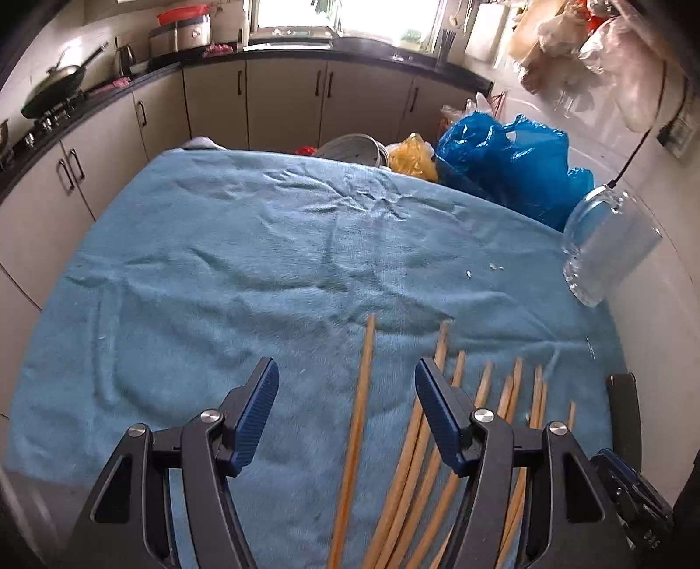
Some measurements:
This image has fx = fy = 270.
How far does the camera sit from the spot at column 221, row 259, in inches? No need to be exact. Leave out the unit. 8
Given 8.6 inches, is the spot at column 267, row 167 nearer the camera than that? No
Quick sanity check: the spot at column 472, row 427 more than 5 inches out from the camera? No
What is the direct line distance between the spot at column 524, row 356 and the spot at column 264, row 119, in inches? No need to be exact. Leave out the unit. 53
